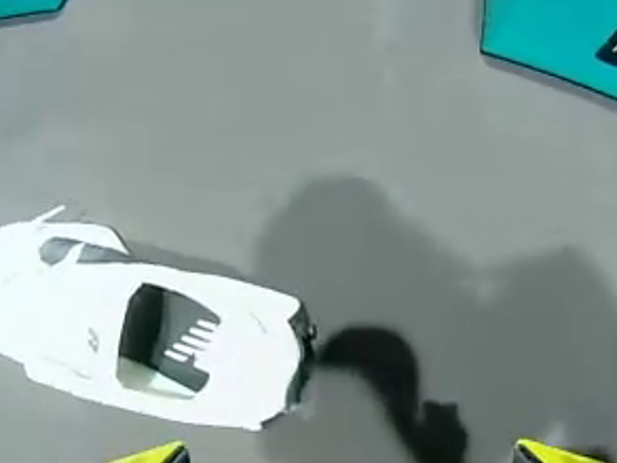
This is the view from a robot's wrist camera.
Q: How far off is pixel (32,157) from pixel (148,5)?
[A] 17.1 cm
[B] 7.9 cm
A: [A]
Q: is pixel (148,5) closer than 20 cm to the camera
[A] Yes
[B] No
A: [B]
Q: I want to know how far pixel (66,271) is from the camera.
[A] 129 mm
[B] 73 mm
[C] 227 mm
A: [C]
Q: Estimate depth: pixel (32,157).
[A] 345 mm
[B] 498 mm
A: [A]
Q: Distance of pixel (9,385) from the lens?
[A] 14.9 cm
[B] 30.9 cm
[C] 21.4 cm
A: [B]
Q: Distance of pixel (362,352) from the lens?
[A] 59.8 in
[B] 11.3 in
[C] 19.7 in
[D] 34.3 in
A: [B]
